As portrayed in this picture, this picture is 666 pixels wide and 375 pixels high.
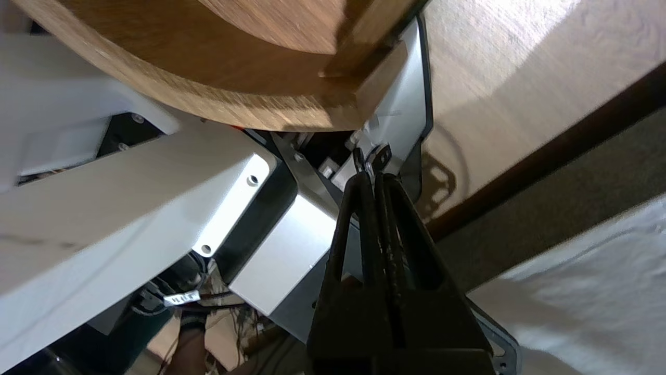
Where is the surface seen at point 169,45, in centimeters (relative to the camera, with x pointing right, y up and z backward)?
(-10.3, 9.2, -20.9)

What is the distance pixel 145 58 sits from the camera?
0.190 m

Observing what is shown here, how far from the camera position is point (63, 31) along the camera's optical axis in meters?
0.184

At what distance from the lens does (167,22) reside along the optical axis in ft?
0.735

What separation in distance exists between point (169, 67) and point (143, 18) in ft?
0.173

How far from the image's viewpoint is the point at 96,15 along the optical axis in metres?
0.191

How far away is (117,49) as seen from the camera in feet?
0.612

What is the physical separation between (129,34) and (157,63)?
0.028m

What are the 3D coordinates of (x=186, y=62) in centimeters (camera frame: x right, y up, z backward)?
(-8.9, 7.8, -20.1)

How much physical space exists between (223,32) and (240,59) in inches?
1.59

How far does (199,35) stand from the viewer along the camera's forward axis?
231 millimetres

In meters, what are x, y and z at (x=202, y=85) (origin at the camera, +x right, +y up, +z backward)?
(-0.074, 0.060, -0.188)

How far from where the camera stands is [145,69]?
7.47 inches

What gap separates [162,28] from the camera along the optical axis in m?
0.217

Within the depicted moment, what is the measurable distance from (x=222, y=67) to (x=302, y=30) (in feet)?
0.249

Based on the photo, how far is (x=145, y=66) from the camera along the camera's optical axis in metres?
0.189

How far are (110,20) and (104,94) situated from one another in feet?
0.281
